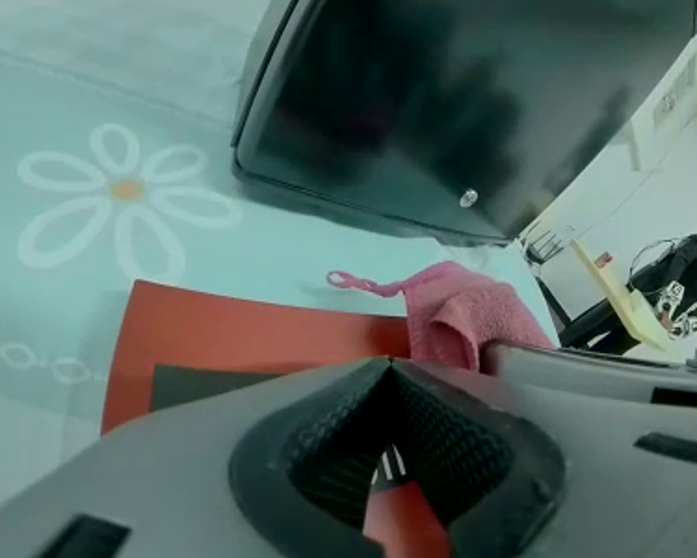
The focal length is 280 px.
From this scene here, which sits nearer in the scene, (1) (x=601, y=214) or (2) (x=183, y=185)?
(2) (x=183, y=185)

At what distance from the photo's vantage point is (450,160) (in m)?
0.208

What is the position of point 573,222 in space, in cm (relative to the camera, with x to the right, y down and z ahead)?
(182.9, -38.8, 181.5)

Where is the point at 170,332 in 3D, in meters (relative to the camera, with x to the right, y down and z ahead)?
(-0.068, 0.022, 0.102)

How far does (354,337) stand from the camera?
0.142m

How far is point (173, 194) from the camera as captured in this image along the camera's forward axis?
0.177m

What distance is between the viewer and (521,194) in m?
0.277

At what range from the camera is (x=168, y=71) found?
24.8cm

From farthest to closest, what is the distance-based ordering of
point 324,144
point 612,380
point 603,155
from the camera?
point 603,155
point 324,144
point 612,380

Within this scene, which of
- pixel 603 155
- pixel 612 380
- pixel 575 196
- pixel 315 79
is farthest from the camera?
pixel 575 196

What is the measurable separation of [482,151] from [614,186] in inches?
98.83

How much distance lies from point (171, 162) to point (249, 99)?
0.081 meters

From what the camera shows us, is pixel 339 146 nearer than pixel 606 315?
Yes

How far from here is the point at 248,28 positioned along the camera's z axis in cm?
48.0

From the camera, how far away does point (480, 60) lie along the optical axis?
13.5cm

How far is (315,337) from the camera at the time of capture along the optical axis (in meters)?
0.132

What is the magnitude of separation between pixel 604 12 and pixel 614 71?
0.252 feet

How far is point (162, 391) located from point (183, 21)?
61.1cm

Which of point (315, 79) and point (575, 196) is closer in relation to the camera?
point (315, 79)

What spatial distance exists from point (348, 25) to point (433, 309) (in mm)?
160

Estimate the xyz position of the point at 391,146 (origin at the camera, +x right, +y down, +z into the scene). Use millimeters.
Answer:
(30, -96, 185)

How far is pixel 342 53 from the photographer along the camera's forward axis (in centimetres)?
12.5

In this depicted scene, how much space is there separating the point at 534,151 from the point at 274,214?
256 mm
